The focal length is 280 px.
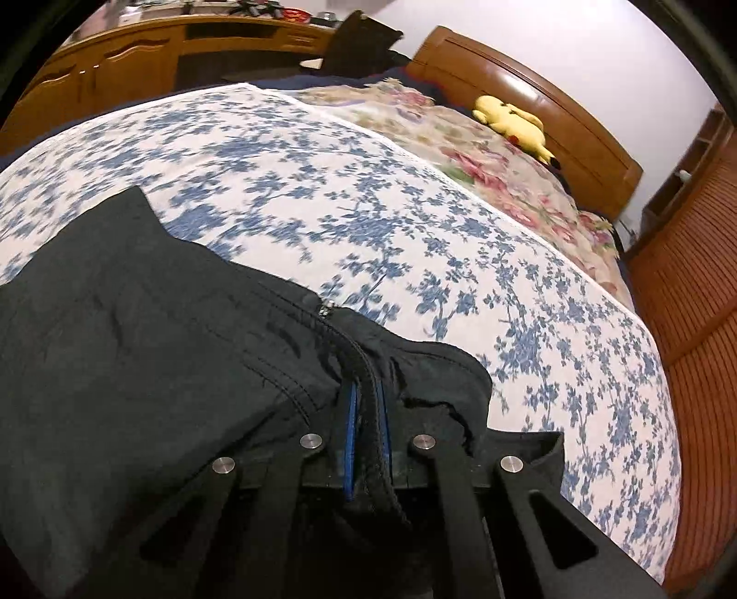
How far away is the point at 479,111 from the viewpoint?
1067 millimetres

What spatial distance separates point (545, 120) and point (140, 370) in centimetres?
171.4

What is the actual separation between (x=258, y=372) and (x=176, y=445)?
67 mm

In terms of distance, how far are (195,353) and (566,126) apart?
5.667 ft

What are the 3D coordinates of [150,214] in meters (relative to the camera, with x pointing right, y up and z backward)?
(-0.226, 0.105, -0.225)

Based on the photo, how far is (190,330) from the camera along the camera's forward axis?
166 millimetres

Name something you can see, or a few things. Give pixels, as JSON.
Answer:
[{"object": "blue-flowered bed", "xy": [369, 194]}]

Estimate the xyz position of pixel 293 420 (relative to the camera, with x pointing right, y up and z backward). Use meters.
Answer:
(-0.040, -0.059, -0.148)

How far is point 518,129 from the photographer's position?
1.020m

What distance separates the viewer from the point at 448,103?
113.9 cm

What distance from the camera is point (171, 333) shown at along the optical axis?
15.8 cm

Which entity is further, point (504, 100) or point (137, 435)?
point (504, 100)

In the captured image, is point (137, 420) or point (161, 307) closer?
point (137, 420)

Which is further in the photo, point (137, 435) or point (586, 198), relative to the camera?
point (586, 198)

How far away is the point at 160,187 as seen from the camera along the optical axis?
25.6 cm

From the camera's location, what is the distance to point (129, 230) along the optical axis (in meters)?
0.199

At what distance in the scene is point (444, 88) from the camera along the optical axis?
110.7 cm

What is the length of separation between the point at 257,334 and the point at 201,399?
0.053 meters
